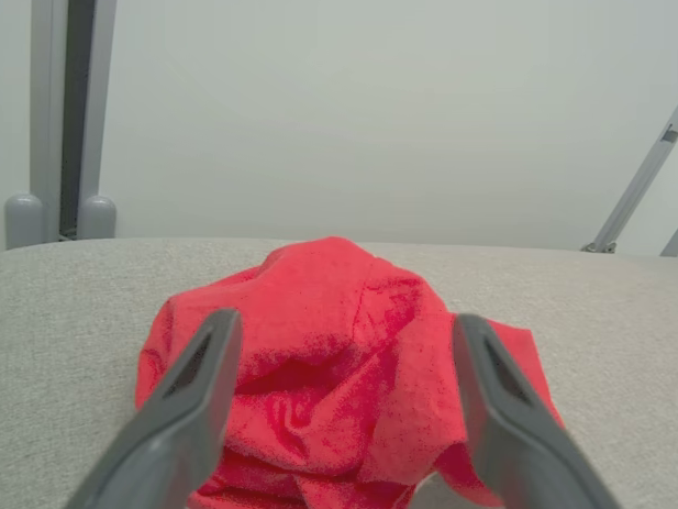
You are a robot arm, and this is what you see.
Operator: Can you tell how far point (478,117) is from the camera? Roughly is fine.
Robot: 90 cm
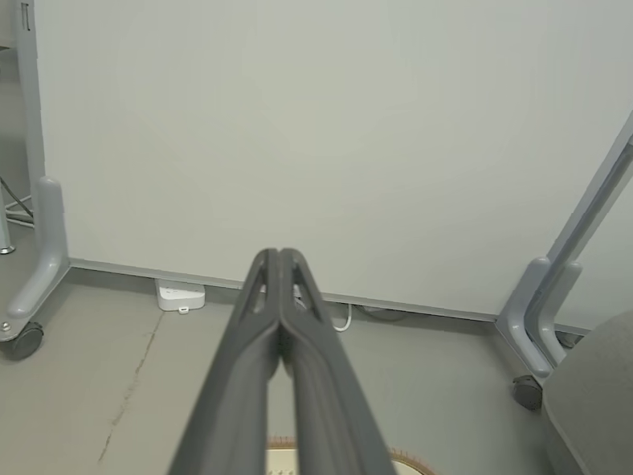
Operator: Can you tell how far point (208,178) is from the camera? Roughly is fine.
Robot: 68 cm
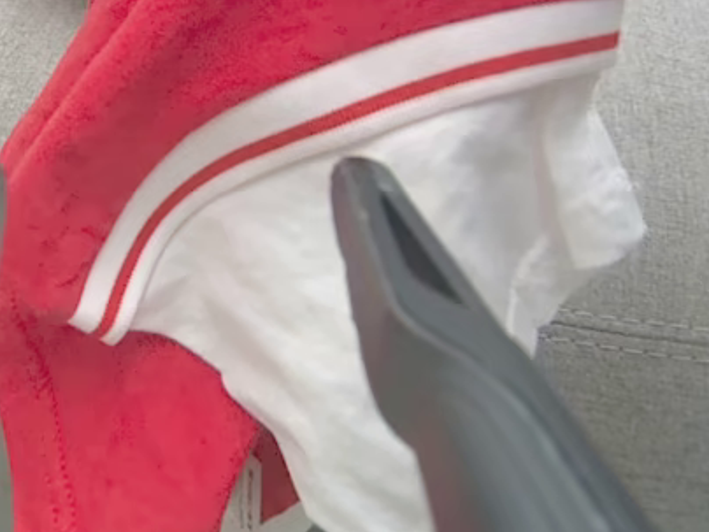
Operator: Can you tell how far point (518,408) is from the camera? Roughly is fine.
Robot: 7 cm
